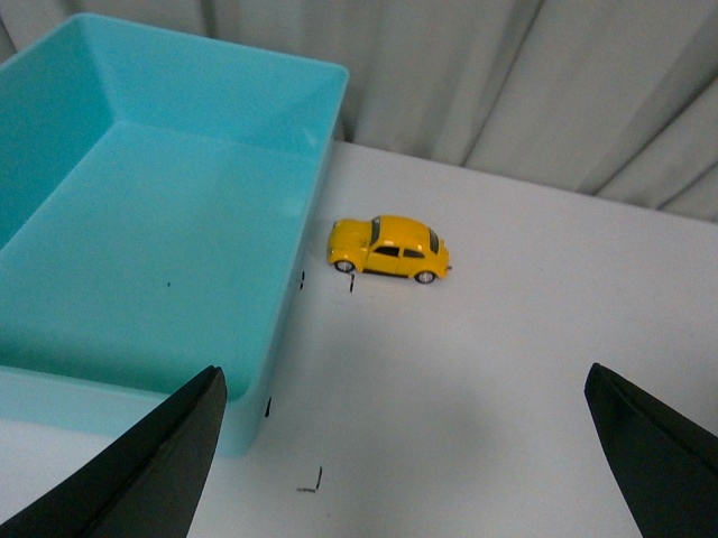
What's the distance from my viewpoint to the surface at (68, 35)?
About 36.4 cm from the camera.
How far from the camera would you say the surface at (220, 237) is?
38.0 cm.
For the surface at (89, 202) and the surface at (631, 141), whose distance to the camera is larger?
That would be the surface at (631, 141).
